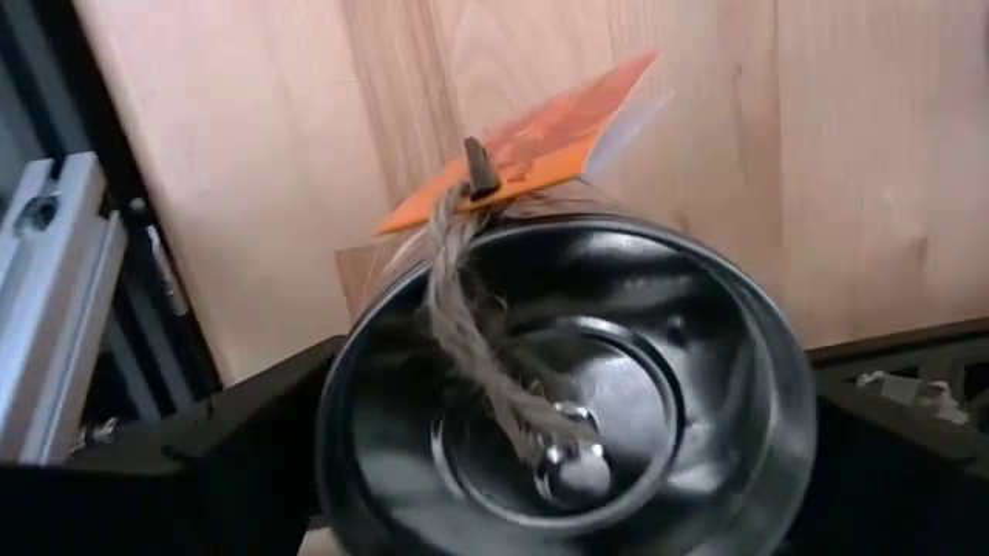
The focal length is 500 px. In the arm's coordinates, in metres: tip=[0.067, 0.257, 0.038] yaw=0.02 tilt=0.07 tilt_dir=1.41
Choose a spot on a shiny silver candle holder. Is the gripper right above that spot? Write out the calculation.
Shiny silver candle holder: pixel (564, 417)
Where the gripper would land: (540, 361)
Error right in the image ≈ -0.001 m
Error up in the image ≈ 0.010 m, after correcting for the viewing angle (in raw pixels, the point is below the landing spot)
Image right, in the arm's axes = (cos(yaw), sin(yaw)) = (cos(0.02), sin(0.02)) = (1.000, 0.020)
Image up, in the arm's axes = (-sin(yaw), cos(yaw)) = (-0.020, 1.000)
Move = error right × image right + error up × image up = -0.001 × (1.000, 0.020) + 0.010 × (-0.020, 1.000) = (-0.001, 0.010) m
Goal = tip + move = (0.067, 0.257) + (-0.001, 0.010) = (0.066, 0.267) m
Distance to move = √((-0.001)² + 0.010²) = 0.010 m
Lined up (within 0.02 m)? 0.010 < 0.02, so yes
